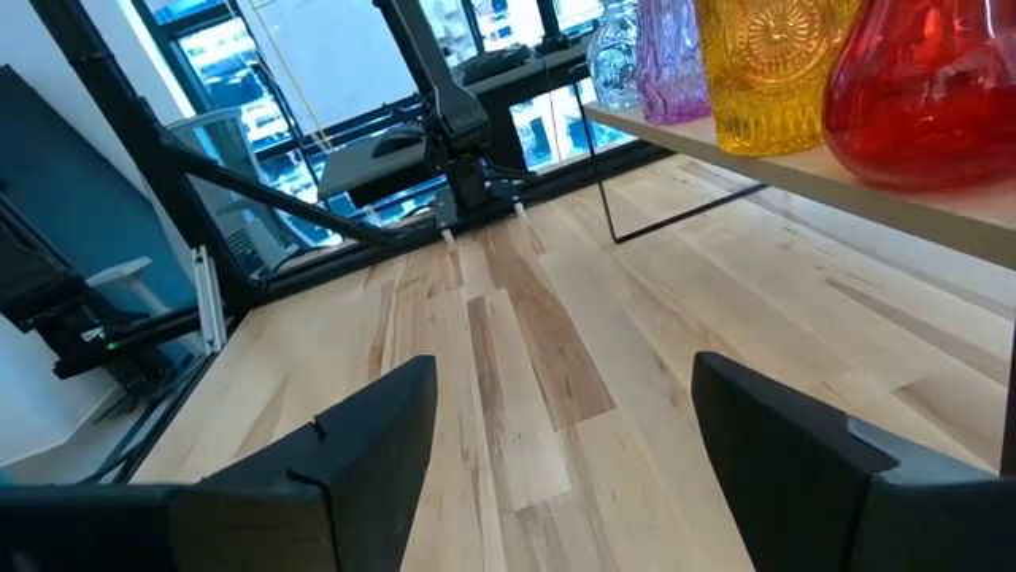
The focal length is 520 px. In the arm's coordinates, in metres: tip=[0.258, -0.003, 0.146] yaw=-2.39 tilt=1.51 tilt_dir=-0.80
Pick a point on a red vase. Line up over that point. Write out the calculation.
Red vase: pixel (923, 80)
Going straight down, the gripper lands: below the picture
Error right in the picture ≈ 0.117 m
Error up in the picture ≈ 0.066 m
Picture right, in the arm's axes = (cos(yaw), sin(yaw)) = (cos(-2.39), sin(-2.39)) = (-0.731, -0.683)
Picture up, in the arm's axes = (-sin(yaw), cos(yaw)) = (0.683, -0.731)
Move = error right · picture right + error up · picture up = 0.117 · (-0.731, -0.683) + 0.066 · (0.683, -0.731) = (-0.040, -0.128) m
Target = tip + move = (0.258, -0.003) + (-0.040, -0.128) = (0.218, -0.131) m
Length of the move = √((-0.040)² + (-0.128)²) = 0.134 m
Lined up to begin with (within 0.02 m)? 0.134 ≥ 0.02, so no
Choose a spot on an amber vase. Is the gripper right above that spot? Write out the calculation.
Amber vase: pixel (770, 38)
Going straight down, the gripper lands: below the picture
Error right in the picture ≈ 0.105 m
Error up in the picture ≈ 0.134 m
Picture right, in the arm's axes = (cos(yaw), sin(yaw)) = (cos(-2.39), sin(-2.39)) = (-0.731, -0.683)
Picture up, in the arm's axes = (-sin(yaw), cos(yaw)) = (0.683, -0.731)
Move = error right · picture right + error up · picture up = 0.105 · (-0.731, -0.683) + 0.134 · (0.683, -0.731) = (0.015, -0.170) m
Target = tip + move = (0.258, -0.003) + (0.015, -0.170) = (0.273, -0.173) m
Length of the move = √(0.015² + (-0.170)²) = 0.171 m
Lined up (within 0.02 m)? 0.171 ≥ 0.02, so no
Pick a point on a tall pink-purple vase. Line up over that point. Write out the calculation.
Tall pink-purple vase: pixel (672, 73)
Going straight down, the gripper lands: below the picture
Error right in the picture ≈ 0.095 m
Error up in the picture ≈ 0.256 m
Picture right, in the arm's axes = (cos(yaw), sin(yaw)) = (cos(-2.39), sin(-2.39)) = (-0.731, -0.683)
Picture up, in the arm's axes = (-sin(yaw), cos(yaw)) = (0.683, -0.731)
Move = error right · picture right + error up · picture up = 0.095 · (-0.731, -0.683) + 0.256 · (0.683, -0.731) = (0.105, -0.252) m
Target = tip + move = (0.258, -0.003) + (0.105, -0.252) = (0.363, -0.255) m
Length of the move = √(0.105² + (-0.252)²) = 0.273 m
Lined up to begin with (within 0.02 m)? 0.273 ≥ 0.02, so no
